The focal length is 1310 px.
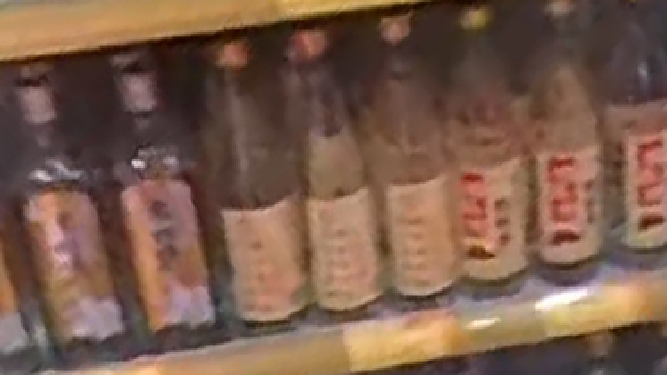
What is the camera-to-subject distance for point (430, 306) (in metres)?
1.149

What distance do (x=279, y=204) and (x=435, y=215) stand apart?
0.136 m

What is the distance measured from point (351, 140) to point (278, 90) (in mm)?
70

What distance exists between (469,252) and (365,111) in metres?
0.167

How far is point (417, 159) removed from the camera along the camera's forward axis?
42.38 inches

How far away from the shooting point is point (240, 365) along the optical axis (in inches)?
44.51

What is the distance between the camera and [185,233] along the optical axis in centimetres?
106.9

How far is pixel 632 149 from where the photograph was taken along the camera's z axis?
1117 millimetres

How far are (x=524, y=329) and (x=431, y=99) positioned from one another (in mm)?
249

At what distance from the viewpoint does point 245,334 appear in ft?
3.663

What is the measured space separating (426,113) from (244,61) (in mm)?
152

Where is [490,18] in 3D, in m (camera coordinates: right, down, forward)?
(0.129, -0.138, 1.077)

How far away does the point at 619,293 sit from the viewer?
117.7 centimetres

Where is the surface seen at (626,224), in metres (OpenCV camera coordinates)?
(0.260, 0.032, 1.153)

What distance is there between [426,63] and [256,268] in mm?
219

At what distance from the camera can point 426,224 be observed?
1112 mm

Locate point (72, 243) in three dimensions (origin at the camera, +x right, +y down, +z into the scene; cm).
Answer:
(-20.9, 4.6, 107.2)

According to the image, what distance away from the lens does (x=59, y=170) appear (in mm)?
1053

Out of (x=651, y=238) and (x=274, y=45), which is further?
(x=651, y=238)

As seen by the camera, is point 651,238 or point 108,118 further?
point 651,238
